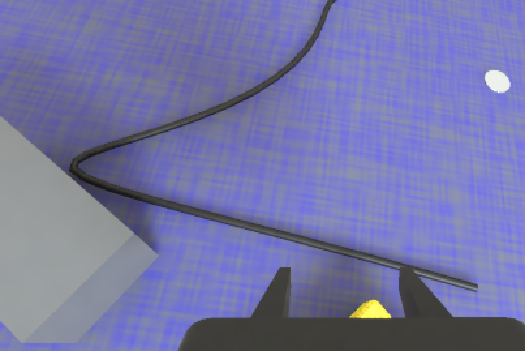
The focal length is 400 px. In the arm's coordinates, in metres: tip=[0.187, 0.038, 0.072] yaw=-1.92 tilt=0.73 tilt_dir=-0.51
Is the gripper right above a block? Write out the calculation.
Block: pixel (20, 231)
Where the gripper would land if lowered vertically: (317, 298)
Offset right in the image ≈ -0.142 m
Offset up in the image ≈ 0.022 m
Image right, in the arm's axes = (cos(yaw), sin(yaw)) = (cos(-1.92), sin(-1.92)) = (-0.342, -0.940)
Image up, in the arm's axes = (-sin(yaw), cos(yaw)) = (0.940, -0.342)
Move = offset right × image right + offset up × image up = -0.142 × (-0.342, -0.940) + 0.022 × (0.940, -0.342) = (0.069, 0.126) m
Goal = tip + move = (0.187, 0.038) + (0.069, 0.126) = (0.256, 0.164) m
Length of the move = √(0.069² + 0.126²) = 0.144 m
Lined up (within 0.02 m)? 0.144 ≥ 0.02, so no
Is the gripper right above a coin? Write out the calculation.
Coin: pixel (496, 81)
Where the gripper would land if lowered vertically: (317, 298)
Offset right in the image ≈ 0.149 m
Offset up in the image ≈ 0.167 m
Image right, in the arm's axes = (cos(yaw), sin(yaw)) = (cos(-1.92), sin(-1.92)) = (-0.342, -0.940)
Image up, in the arm's axes = (-sin(yaw), cos(yaw)) = (0.940, -0.342)
Move = offset right × image right + offset up × image up = 0.149 × (-0.342, -0.940) + 0.167 × (0.940, -0.342) = (0.106, -0.197) m
Goal = tip + move = (0.187, 0.038) + (0.106, -0.197) = (0.293, -0.159) m
Length of the move = √(0.106² + (-0.197)²) = 0.224 m
Lined up (within 0.02 m)? 0.224 ≥ 0.02, so no
